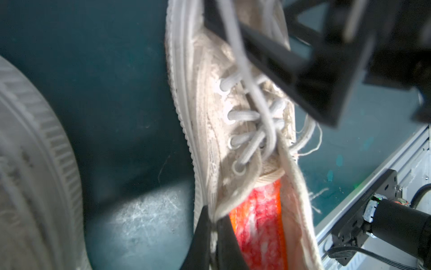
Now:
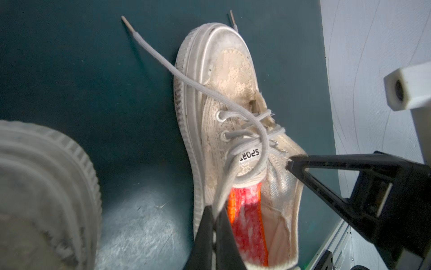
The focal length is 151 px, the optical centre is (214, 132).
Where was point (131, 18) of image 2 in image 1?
out of view
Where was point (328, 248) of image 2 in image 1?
[391, 167]
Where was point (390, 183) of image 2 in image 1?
out of view
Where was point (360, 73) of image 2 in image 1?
out of view
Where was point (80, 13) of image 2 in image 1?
out of view
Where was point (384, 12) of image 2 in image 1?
out of view
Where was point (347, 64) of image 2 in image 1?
out of view
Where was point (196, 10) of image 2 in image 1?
out of view
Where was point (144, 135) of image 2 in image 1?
[87, 29]
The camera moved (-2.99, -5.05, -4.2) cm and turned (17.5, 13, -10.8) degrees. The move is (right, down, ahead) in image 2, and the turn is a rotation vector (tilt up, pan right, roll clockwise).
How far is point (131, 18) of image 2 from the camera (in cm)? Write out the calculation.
In image 1: out of view, so can't triangulate
Depth ≈ 13.2 cm
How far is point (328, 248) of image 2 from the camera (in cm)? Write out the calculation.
In image 1: (391, 167)
Lens distortion: small, but non-square pixels can throw off triangulation
Depth ≈ 37.1 cm
